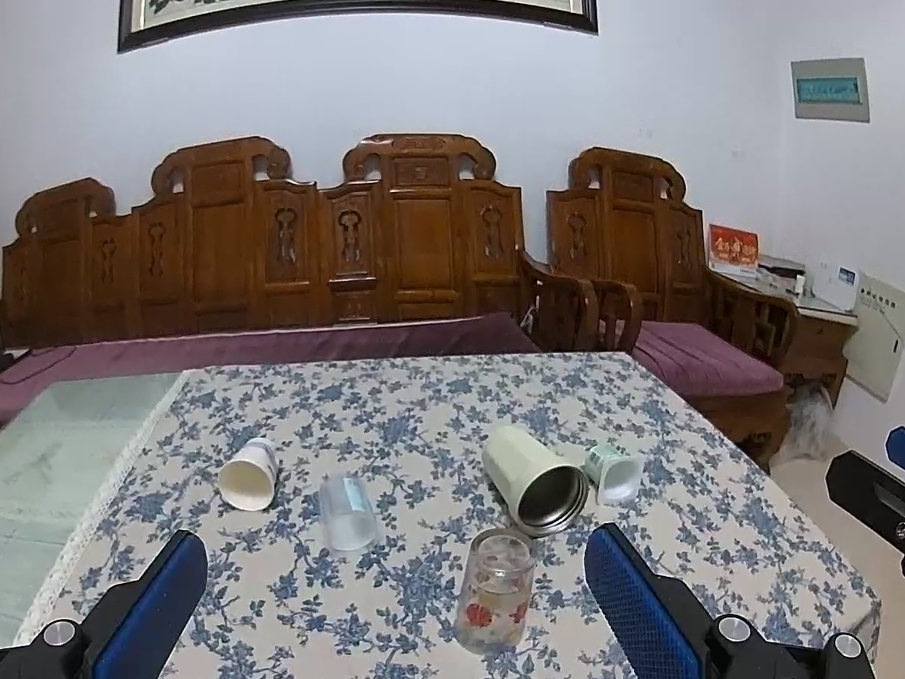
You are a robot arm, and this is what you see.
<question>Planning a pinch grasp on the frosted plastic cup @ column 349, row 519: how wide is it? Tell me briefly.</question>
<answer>Somewhere near 5.7 centimetres.</answer>
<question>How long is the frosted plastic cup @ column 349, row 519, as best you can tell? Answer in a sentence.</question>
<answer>It's about 8.5 centimetres long.</answer>
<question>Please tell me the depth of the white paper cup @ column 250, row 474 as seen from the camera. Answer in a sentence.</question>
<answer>It's roughly 53.3 centimetres from the lens.</answer>
